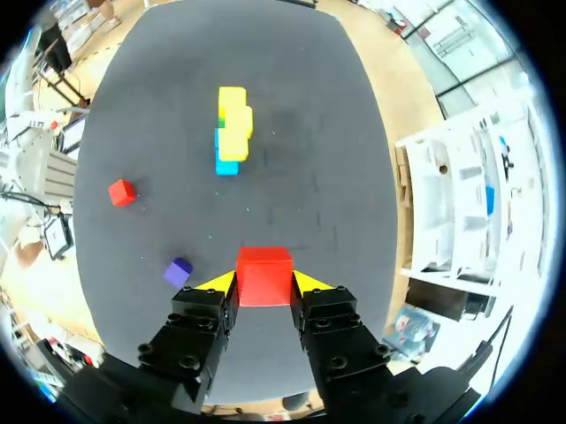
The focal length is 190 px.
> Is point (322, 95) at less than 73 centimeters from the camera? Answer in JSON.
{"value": true}
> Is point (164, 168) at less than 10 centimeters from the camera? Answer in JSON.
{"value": false}
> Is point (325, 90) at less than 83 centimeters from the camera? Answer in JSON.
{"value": true}
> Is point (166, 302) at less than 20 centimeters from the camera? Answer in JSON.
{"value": false}
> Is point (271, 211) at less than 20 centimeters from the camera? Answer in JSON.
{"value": false}
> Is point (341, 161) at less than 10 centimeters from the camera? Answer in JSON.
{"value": false}
